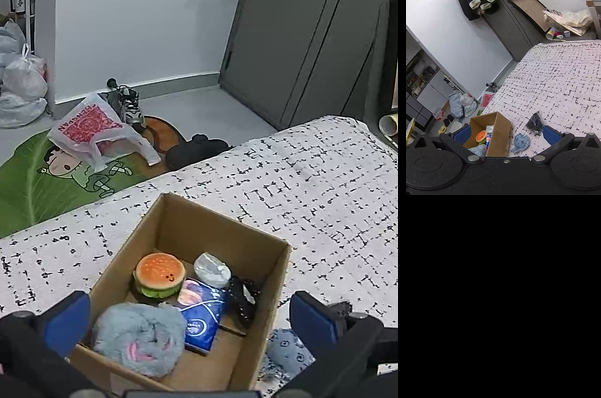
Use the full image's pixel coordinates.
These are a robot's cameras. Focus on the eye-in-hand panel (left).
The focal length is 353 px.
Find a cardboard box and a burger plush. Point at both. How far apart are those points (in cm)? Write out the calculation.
Cardboard box: at (256, 234), depth ≈ 37.2 cm
Burger plush: at (159, 269), depth ≈ 37.5 cm
Offset across the image ≈ 11.0 cm
Depth offset = 37.5 - 37.2 = 0.3 cm
Distance = sqrt(offset across the image^2 + depth offset^2) = sqrt(11.0^2 + 0.3^2) = 11.0 cm
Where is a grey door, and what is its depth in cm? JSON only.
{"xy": [303, 5], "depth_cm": 125.4}
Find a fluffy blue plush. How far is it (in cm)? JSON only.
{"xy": [140, 334], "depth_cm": 28.9}
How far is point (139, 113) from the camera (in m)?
1.35
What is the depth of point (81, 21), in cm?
112.7
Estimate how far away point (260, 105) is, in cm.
166.7
